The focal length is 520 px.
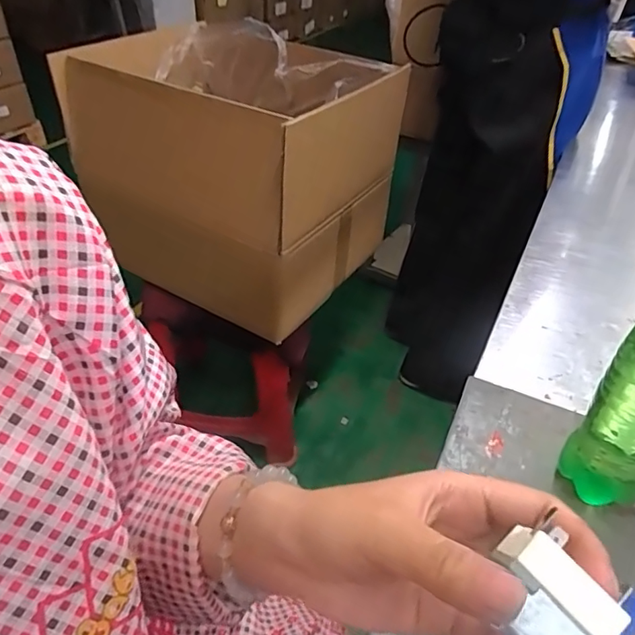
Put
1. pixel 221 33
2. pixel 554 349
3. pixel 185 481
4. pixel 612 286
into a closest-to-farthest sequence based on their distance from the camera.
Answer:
1. pixel 185 481
2. pixel 554 349
3. pixel 612 286
4. pixel 221 33

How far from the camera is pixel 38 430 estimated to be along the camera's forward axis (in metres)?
0.218

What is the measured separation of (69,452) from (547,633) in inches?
7.63

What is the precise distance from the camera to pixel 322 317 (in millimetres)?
1627

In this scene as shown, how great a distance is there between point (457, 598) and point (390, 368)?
1397mm

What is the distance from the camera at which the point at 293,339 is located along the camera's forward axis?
1.231 meters

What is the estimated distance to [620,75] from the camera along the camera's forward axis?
143.1cm

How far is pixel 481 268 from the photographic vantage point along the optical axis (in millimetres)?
1304

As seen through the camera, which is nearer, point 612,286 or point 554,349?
point 554,349

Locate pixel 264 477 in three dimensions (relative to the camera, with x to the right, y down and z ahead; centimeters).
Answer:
(-2.7, 8.2, 26.6)

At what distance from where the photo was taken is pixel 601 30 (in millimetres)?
933

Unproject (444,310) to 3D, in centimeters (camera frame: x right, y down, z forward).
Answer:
(34.9, -1.9, 142.9)

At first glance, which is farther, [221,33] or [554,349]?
[221,33]

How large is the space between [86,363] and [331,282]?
0.717 meters

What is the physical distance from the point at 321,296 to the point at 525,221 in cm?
51.6

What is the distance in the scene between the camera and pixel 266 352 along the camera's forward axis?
1224 mm

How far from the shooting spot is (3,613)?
8.55 inches

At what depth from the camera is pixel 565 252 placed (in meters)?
0.723

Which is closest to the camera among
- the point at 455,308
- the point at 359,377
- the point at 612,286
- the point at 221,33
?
the point at 612,286

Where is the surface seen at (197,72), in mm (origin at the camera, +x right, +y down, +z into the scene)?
(-246, -502, 1072)

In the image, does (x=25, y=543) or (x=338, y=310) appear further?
(x=338, y=310)

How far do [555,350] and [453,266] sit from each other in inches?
31.70

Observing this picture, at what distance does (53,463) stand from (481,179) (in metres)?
1.129
